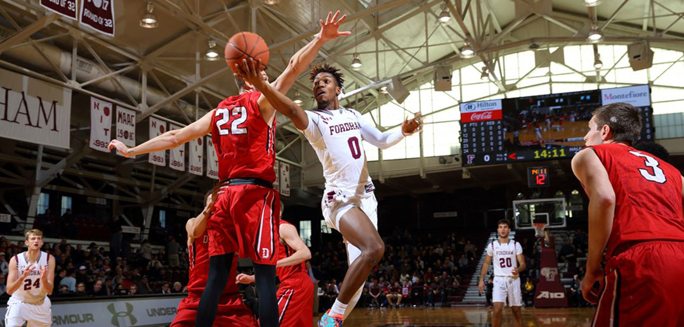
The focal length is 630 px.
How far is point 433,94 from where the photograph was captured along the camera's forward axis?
27625 millimetres

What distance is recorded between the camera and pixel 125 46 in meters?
16.9

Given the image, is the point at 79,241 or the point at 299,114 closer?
the point at 299,114

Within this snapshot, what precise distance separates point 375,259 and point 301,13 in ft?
46.7

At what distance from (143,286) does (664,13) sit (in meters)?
18.9

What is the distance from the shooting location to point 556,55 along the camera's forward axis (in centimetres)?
2264

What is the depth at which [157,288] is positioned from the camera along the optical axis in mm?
18562

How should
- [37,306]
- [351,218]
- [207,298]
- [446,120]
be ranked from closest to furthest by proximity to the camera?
[207,298] < [351,218] < [37,306] < [446,120]

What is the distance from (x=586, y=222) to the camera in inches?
1144

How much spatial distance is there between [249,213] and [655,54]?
25.2 m

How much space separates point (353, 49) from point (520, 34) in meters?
7.68

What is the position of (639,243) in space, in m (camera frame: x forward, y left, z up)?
(3.01, -1.41, -0.38)

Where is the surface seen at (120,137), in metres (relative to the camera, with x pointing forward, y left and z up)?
(15.84, 5.55, 0.64)

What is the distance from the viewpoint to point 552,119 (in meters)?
17.6

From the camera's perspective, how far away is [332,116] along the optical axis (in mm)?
4906

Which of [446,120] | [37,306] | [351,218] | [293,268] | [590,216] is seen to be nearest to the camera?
[590,216]

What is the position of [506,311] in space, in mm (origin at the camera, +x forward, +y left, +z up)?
(17812, -4613, -4167)

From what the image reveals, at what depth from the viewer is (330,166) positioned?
486cm

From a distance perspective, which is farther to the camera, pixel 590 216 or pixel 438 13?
pixel 438 13

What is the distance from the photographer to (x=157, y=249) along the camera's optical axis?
82.7ft

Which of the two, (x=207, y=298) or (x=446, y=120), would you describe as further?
(x=446, y=120)

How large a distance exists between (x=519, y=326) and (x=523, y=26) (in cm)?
1871

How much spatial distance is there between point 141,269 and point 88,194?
4709 millimetres
